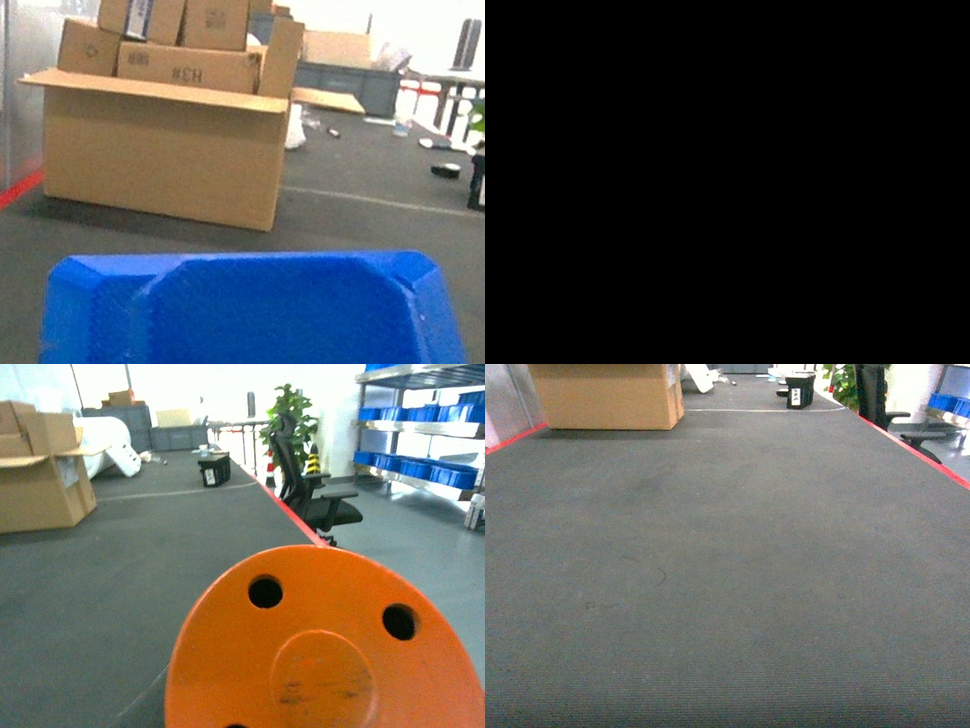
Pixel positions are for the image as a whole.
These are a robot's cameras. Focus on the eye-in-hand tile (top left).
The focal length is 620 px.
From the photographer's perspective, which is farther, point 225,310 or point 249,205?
point 249,205

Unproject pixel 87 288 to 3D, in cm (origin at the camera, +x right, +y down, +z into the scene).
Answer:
(-1.7, 1.2, 6.7)

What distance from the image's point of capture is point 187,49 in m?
1.144

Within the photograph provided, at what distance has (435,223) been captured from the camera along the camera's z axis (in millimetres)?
1401

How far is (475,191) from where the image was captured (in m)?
1.567

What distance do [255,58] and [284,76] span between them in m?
0.061

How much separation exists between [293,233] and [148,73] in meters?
0.405

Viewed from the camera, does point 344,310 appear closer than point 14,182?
Yes

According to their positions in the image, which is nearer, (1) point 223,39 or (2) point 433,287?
(2) point 433,287

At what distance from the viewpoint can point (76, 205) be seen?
3.872 ft

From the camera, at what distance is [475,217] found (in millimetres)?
1491

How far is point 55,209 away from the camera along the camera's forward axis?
1133 mm

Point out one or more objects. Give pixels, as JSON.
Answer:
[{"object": "open cardboard box", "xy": [160, 148]}]

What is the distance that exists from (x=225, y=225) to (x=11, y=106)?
1.619 ft

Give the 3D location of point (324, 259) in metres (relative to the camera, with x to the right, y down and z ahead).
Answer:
(0.009, 0.009, 0.068)

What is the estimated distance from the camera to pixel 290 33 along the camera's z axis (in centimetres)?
110.4

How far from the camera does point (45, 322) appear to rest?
0.066 meters

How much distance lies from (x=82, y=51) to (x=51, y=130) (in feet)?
0.515
